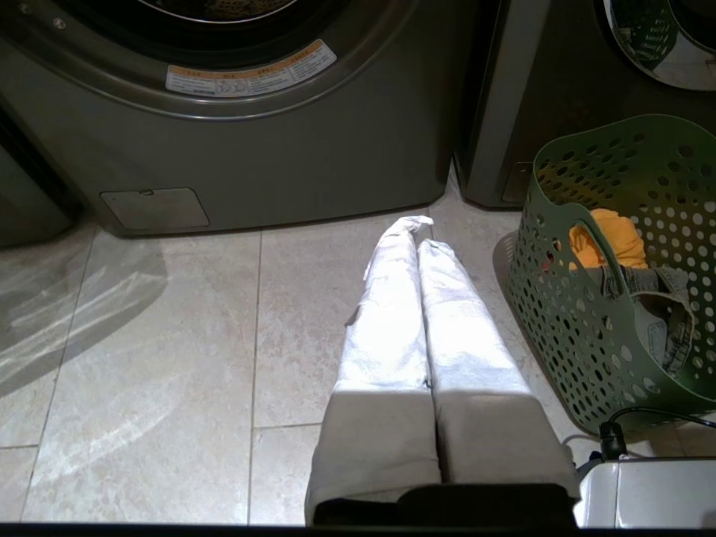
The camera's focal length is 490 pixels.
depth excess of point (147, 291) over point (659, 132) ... 22 cm
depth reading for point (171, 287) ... 91 cm
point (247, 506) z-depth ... 71 cm
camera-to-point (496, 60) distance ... 70 cm
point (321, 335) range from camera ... 85 cm
